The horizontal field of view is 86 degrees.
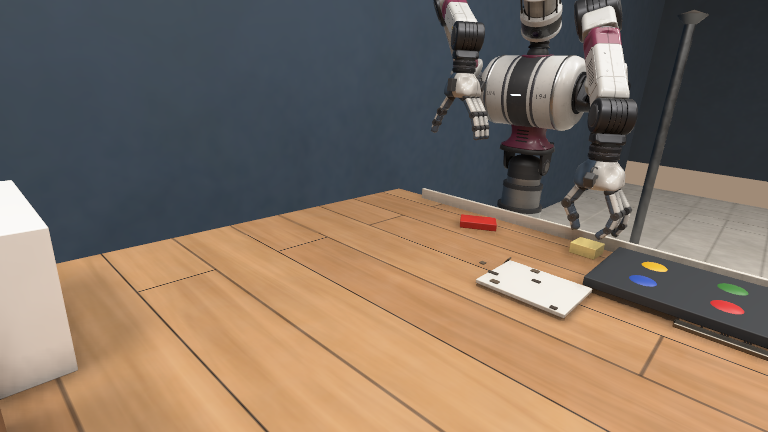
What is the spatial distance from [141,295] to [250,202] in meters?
1.191

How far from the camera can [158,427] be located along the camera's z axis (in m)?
0.418

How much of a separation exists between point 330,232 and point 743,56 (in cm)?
822.4

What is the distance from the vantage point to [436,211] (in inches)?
46.00

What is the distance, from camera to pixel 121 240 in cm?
147.9

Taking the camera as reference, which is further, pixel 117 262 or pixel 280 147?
pixel 280 147

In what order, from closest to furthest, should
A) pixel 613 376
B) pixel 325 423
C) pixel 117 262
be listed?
1. pixel 325 423
2. pixel 613 376
3. pixel 117 262

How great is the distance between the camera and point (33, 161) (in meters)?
1.247

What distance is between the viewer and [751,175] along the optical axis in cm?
659.9

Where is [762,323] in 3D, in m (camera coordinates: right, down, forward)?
(0.567, 0.161, 0.623)

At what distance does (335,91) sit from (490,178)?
1758mm

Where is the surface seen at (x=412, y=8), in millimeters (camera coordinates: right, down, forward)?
(153, -1115, 2235)

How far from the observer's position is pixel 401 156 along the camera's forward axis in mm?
2477

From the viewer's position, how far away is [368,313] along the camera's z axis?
0.642m

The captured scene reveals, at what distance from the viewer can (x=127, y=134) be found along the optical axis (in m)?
1.409

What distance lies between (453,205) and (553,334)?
642 mm

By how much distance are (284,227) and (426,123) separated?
177.0 cm

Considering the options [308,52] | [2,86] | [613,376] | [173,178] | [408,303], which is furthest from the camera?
[308,52]

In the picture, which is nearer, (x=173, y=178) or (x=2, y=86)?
(x=2, y=86)

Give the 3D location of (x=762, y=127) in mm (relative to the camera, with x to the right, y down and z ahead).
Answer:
(5825, -1362, 6404)

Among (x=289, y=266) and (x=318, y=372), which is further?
(x=289, y=266)

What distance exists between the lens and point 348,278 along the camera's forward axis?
750mm

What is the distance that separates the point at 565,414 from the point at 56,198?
1.522 meters
